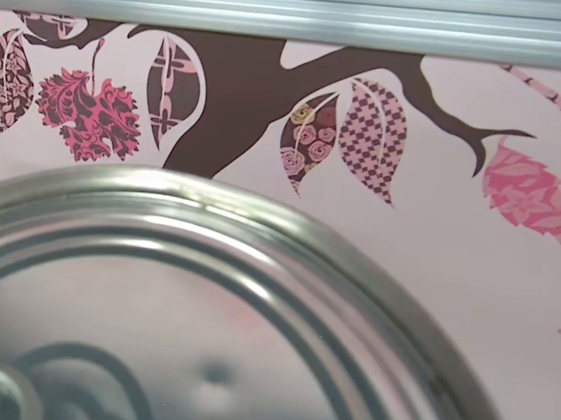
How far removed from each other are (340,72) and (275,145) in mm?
63

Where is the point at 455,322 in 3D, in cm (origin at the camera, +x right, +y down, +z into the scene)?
(12.0, 7.9, 44.9)

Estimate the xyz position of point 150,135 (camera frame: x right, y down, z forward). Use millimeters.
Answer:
(-97, -53, 375)

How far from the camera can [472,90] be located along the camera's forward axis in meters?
0.336

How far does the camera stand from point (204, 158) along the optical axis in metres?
0.383

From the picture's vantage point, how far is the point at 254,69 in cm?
33.6

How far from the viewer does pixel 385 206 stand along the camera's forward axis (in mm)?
393

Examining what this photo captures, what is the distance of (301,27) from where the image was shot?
0.288 m

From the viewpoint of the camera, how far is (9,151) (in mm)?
398

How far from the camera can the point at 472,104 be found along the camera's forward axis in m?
0.341

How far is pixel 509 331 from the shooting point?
449 millimetres

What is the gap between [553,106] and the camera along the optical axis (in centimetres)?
33.8

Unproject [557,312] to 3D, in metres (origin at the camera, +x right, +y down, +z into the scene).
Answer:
(0.176, 0.066, 0.433)

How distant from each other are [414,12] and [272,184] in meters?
0.146
